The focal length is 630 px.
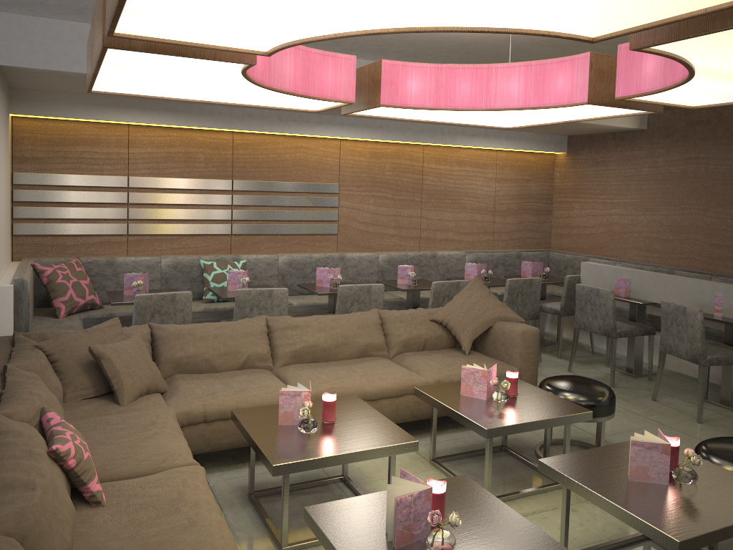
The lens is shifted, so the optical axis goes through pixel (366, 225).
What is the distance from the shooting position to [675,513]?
218 centimetres

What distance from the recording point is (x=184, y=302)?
4.27 m

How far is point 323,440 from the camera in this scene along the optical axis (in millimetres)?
2717

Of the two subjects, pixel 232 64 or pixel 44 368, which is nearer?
pixel 232 64

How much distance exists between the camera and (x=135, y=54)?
2.05 m

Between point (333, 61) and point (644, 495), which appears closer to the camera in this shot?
point (644, 495)

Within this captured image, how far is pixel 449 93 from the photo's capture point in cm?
313

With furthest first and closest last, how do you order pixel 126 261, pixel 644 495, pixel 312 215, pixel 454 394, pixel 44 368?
pixel 312 215 → pixel 126 261 → pixel 454 394 → pixel 44 368 → pixel 644 495

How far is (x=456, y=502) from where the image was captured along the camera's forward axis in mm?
2209

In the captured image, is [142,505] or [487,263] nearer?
[142,505]

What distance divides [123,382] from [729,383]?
4118mm

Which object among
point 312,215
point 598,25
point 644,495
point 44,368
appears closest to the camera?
point 598,25

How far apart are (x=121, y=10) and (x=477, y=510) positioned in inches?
74.1

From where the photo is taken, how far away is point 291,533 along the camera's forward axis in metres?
2.73

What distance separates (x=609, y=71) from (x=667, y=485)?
172 centimetres

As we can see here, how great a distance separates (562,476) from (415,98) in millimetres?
1813

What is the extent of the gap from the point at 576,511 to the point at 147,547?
6.63 ft

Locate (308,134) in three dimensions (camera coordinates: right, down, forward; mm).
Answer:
(-541, -853, 5942)

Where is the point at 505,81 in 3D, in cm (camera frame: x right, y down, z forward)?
(67, -70, 306)

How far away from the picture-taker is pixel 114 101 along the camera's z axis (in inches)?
204

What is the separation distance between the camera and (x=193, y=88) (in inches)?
108

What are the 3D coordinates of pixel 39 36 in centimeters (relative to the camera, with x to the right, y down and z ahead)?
(-204, -118, 396)

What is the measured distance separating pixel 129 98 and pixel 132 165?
58cm
